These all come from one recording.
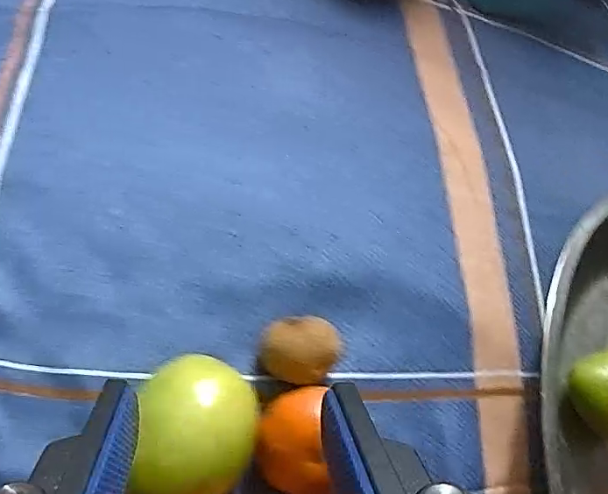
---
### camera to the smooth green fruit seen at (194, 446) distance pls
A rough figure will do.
136 millimeters

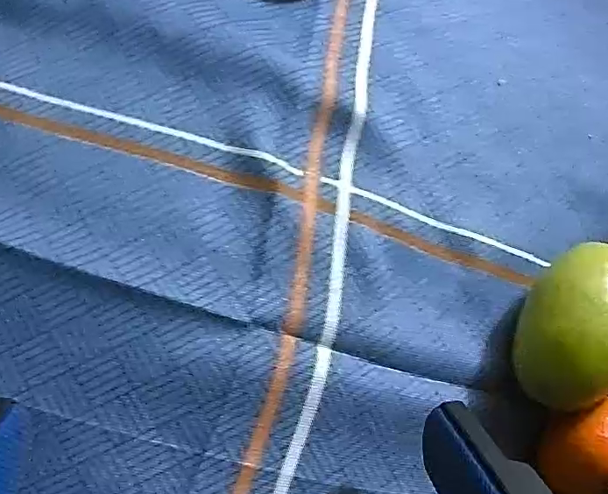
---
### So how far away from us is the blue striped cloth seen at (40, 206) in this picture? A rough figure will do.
120 millimeters

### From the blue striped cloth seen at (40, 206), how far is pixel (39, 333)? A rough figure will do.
32 millimeters

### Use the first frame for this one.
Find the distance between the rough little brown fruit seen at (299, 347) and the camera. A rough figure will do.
172 millimeters

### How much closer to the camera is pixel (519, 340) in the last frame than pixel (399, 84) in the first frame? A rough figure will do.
123 millimeters

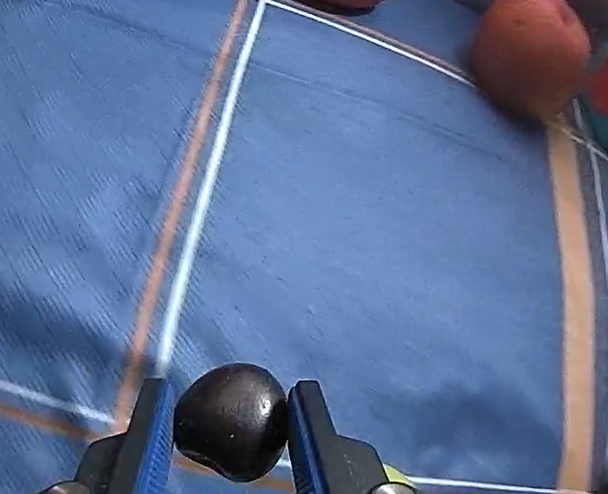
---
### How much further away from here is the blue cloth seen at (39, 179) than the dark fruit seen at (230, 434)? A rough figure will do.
76 millimeters

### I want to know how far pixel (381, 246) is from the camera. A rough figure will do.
234 millimeters

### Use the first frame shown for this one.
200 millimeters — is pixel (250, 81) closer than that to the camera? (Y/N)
N

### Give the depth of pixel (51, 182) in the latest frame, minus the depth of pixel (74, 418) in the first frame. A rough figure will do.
33 millimeters

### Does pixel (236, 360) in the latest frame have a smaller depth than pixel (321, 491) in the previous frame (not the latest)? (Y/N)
N

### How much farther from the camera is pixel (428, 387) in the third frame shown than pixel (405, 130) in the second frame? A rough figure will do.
57 millimeters

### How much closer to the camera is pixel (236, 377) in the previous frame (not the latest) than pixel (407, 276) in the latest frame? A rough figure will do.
107 millimeters

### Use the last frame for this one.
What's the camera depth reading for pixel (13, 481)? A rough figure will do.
145 millimeters

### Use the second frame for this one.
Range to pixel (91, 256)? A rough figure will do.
122 millimeters

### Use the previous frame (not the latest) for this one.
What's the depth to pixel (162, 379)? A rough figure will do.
121 millimeters

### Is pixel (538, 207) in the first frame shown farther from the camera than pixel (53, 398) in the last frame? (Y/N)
Y

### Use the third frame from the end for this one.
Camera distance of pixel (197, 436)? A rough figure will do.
137 millimeters

